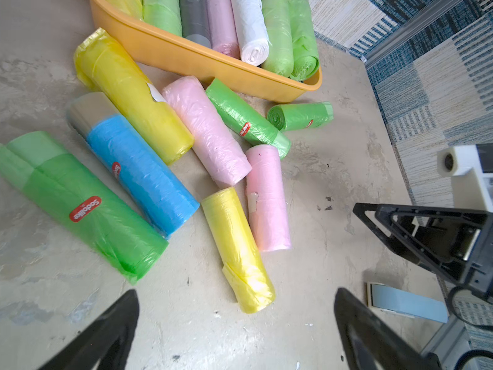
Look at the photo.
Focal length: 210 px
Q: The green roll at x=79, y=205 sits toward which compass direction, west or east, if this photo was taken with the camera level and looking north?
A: west
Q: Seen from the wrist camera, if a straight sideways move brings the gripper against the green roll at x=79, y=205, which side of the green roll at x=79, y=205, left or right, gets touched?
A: right
